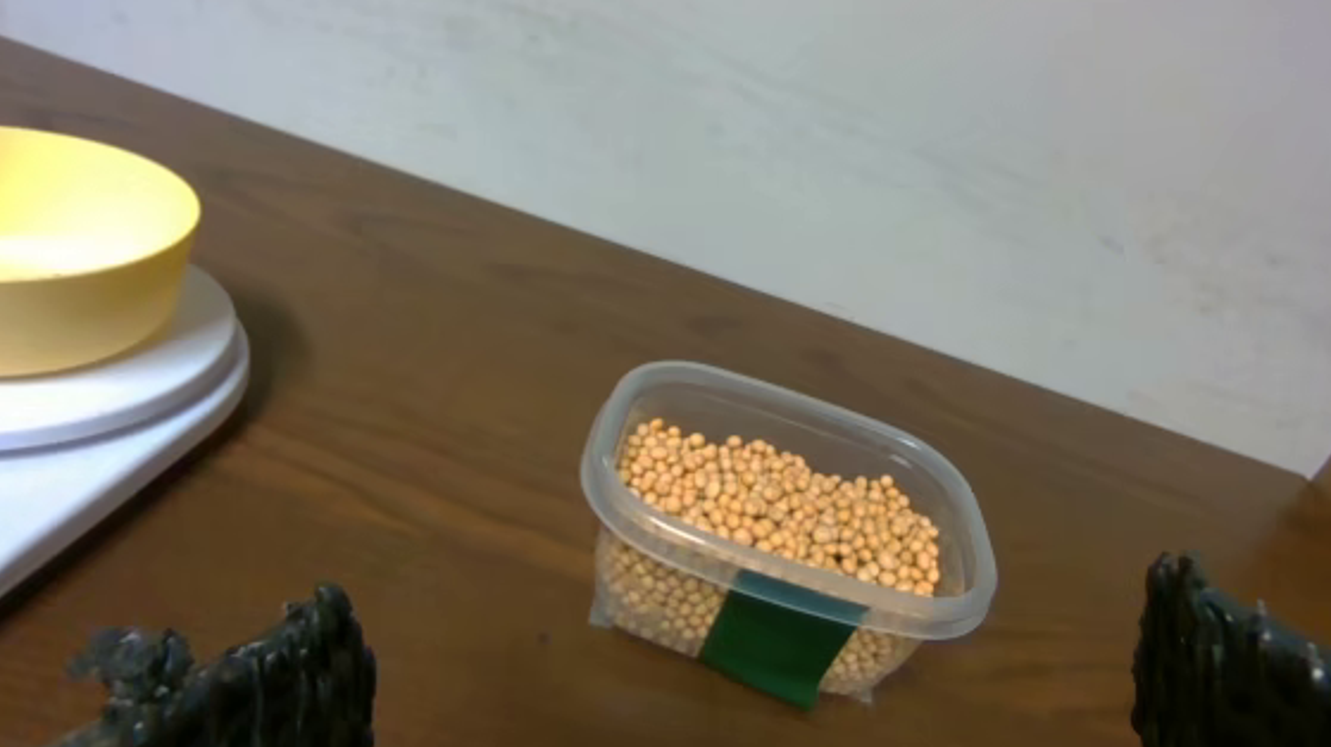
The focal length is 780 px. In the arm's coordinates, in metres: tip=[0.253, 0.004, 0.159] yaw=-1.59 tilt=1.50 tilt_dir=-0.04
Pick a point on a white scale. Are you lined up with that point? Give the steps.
White scale: at (89, 427)
Going straight down, the gripper lands: below the picture
Offset right in the picture ~ -0.193 m
Offset up in the picture ~ 0.153 m
Picture right, in the arm's axes = (cos(yaw), sin(yaw)) = (cos(-1.59), sin(-1.59)) = (-0.019, -1.000)
Picture up, in the arm's axes = (-sin(yaw), cos(yaw)) = (1.000, -0.019)
Move = offset right * picture right + offset up * picture up = -0.193 * (-0.019, -1.000) + 0.153 * (1.000, -0.019) = (0.157, 0.190) m
Target = tip + move = (0.253, 0.004) + (0.157, 0.190) = (0.410, 0.194) m
Distance to move = sqrt(0.157**2 + 0.190**2) = 0.246 m
Lined up (within 0.02 m)? 0.246 >= 0.02, so no
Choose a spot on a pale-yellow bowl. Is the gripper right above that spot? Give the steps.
Pale-yellow bowl: at (89, 210)
Going straight down, the gripper lands: below the picture
Offset right in the picture ~ -0.251 m
Offset up in the picture ~ 0.239 m
Picture right, in the arm's axes = (cos(yaw), sin(yaw)) = (cos(-1.59), sin(-1.59)) = (-0.019, -1.000)
Picture up, in the arm's axes = (-sin(yaw), cos(yaw)) = (1.000, -0.019)
Move = offset right * picture right + offset up * picture up = -0.251 * (-0.019, -1.000) + 0.239 * (1.000, -0.019) = (0.244, 0.246) m
Target = tip + move = (0.253, 0.004) + (0.244, 0.246) = (0.497, 0.250) m
Distance to move = sqrt(0.244**2 + 0.246**2) = 0.346 m
Lined up (within 0.02 m)? 0.346 >= 0.02, so no
